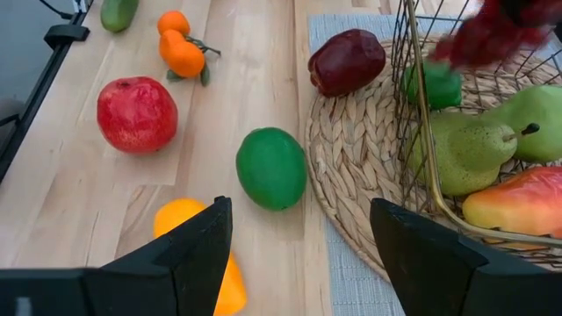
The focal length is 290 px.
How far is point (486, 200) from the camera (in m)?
0.238
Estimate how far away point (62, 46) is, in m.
0.417
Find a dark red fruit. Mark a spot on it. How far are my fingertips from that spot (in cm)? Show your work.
Where the fingertips would meet: pixel (306, 208), depth: about 10.9 cm
Dark red fruit: pixel (347, 60), depth: about 31.1 cm
Forward = object depth - fingertip depth = 31.1 - 10.9 = 20.2 cm
Right of the fingertips: about 6.4 cm
Down from the fingertips: about -12.8 cm
Distance = sqrt(forward^2 + right^2 + down^2) = sqrt(20.2^2 + 6.4^2 + (-12.8)^2) = 24.8 cm
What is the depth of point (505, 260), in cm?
6.1
